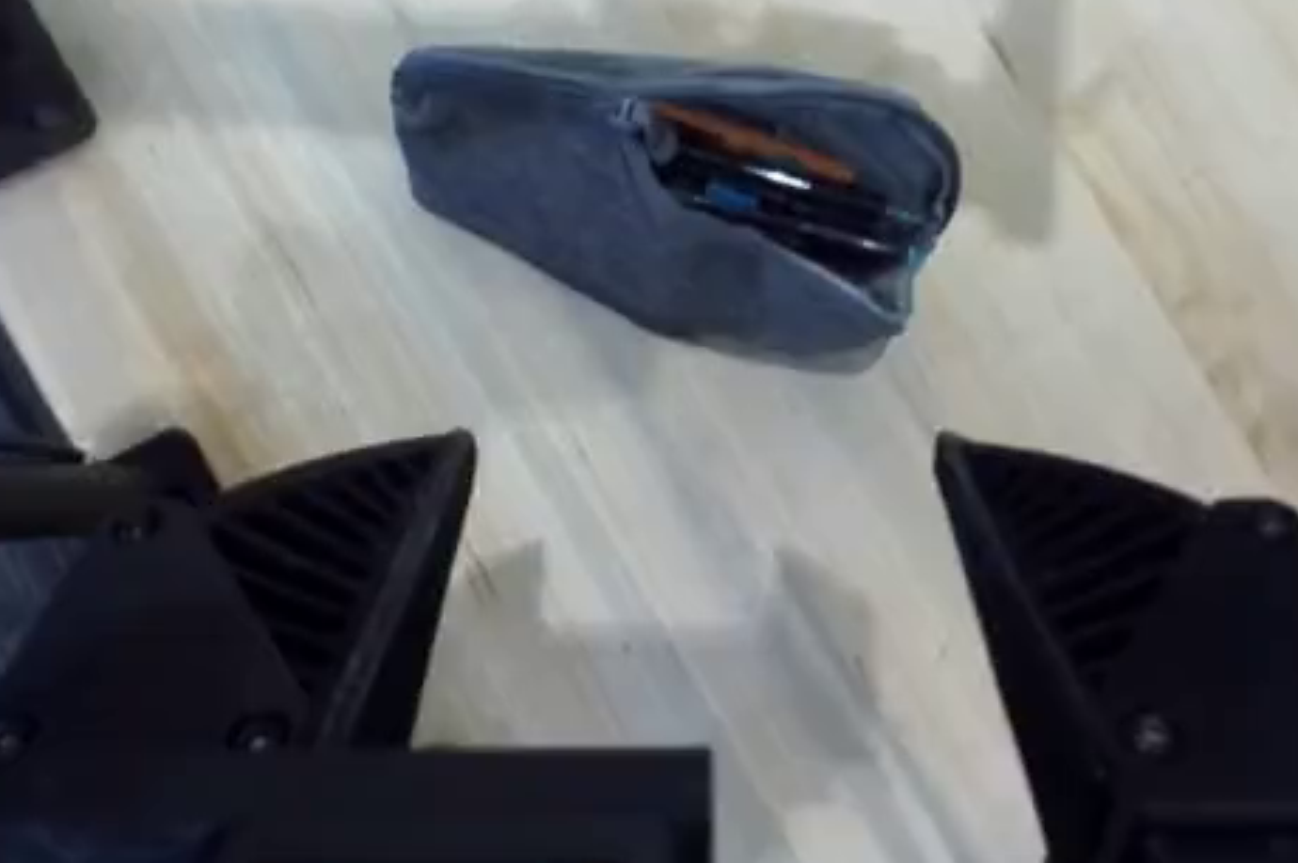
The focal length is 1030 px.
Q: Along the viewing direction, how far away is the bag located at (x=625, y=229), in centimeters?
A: Roughly 40.7cm.
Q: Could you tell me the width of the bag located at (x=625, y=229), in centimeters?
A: Approximately 11.4cm.
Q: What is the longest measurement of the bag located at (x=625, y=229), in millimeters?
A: Around 228mm long.
